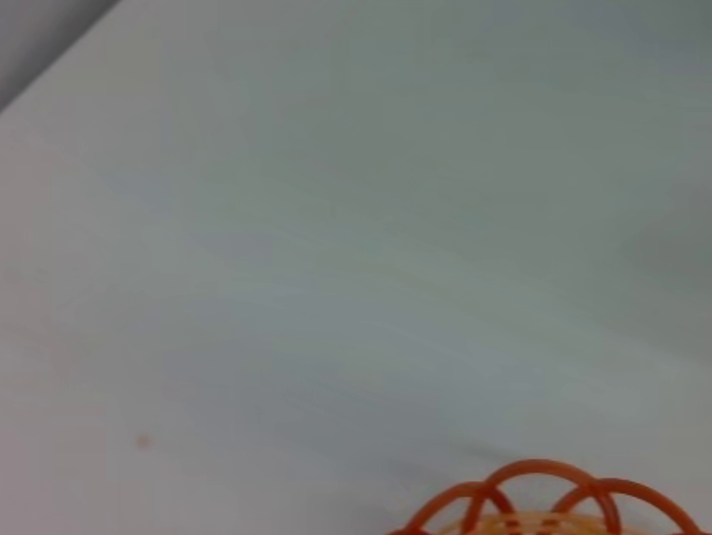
- the point at (199, 333) distance from lens: 39.4 cm
- closer to camera (the point at (587, 166) vs the point at (523, 397)): the point at (523, 397)
- the point at (304, 478) z distance from camera: 35.2 cm
